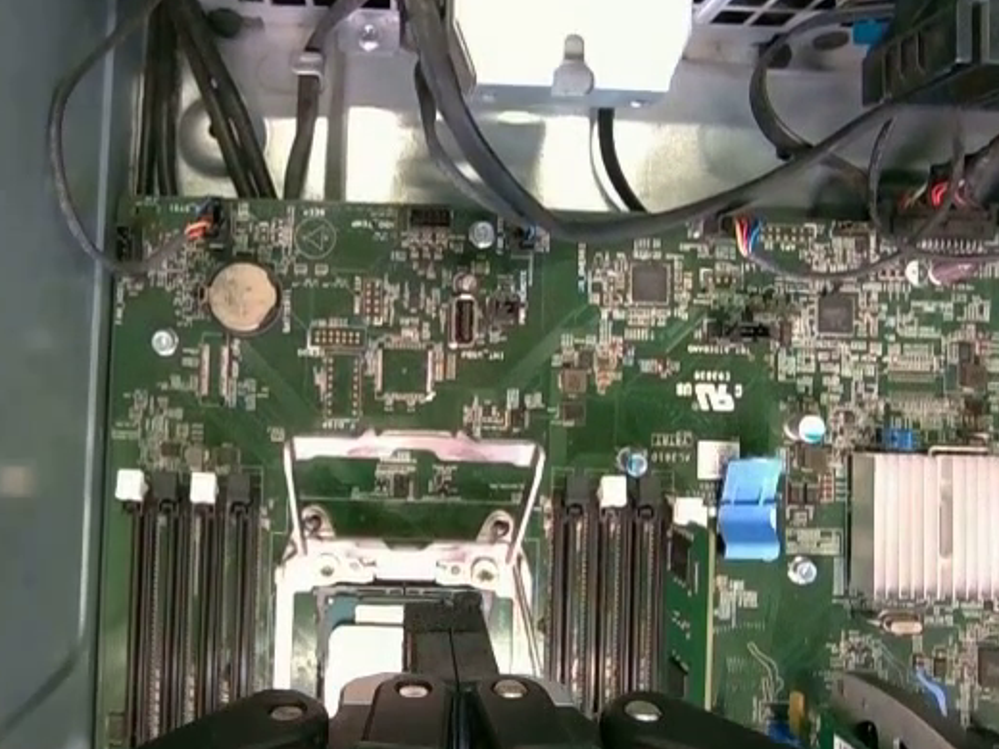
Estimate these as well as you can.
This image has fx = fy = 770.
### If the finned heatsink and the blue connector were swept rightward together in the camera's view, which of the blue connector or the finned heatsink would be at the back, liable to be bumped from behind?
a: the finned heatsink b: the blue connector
b

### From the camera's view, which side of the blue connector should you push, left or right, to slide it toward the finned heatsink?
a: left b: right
a

